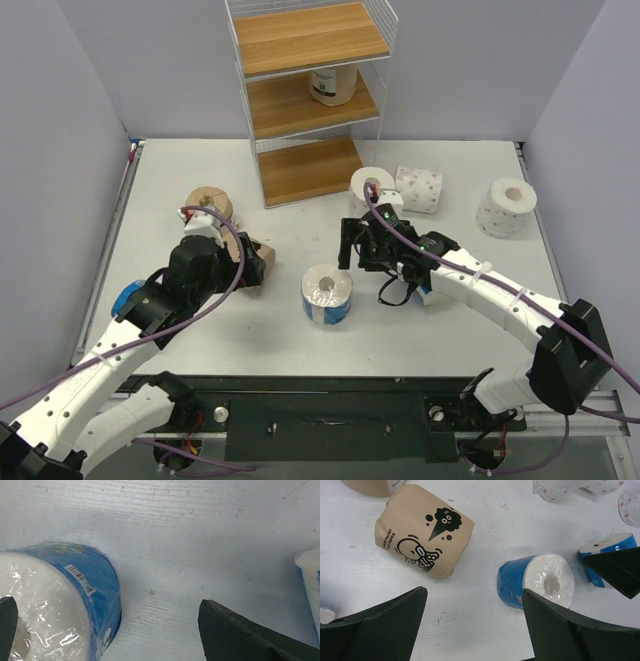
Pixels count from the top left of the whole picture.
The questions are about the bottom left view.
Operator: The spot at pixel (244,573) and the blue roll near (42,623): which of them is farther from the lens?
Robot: spot at pixel (244,573)
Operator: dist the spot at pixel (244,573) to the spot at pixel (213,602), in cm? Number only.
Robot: 13.7
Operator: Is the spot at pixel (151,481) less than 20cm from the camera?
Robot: no
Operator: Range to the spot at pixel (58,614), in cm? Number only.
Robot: 18.0
